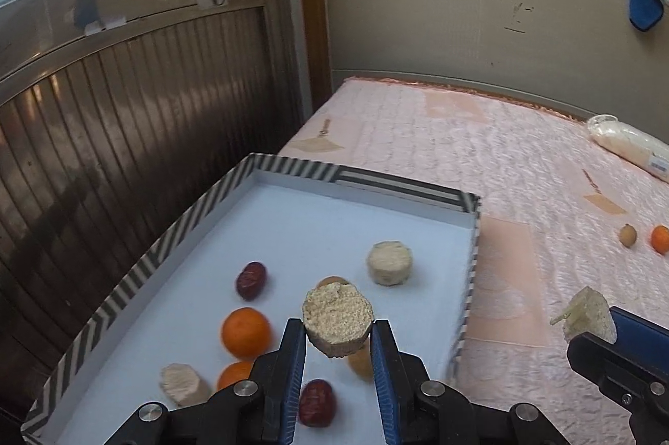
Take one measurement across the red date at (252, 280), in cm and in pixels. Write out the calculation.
Real size ≈ 2.8 cm
Endpoints: (240, 296), (264, 266)
Size in the image = √((264 − 240)² + (296 − 266)²) = 38 px
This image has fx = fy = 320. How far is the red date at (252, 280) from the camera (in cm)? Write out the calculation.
Distance from the camera = focal length × real size ÷ size in the image = 320 × 2.8 ÷ 38 = 23.6 cm
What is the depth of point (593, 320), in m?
0.10
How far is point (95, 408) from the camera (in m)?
0.15
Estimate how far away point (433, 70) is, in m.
0.66
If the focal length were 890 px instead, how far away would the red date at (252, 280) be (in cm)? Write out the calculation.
Distance from the camera = focal length × real size ÷ size in the image = 890 × 2.8 ÷ 38 = 65.6 cm
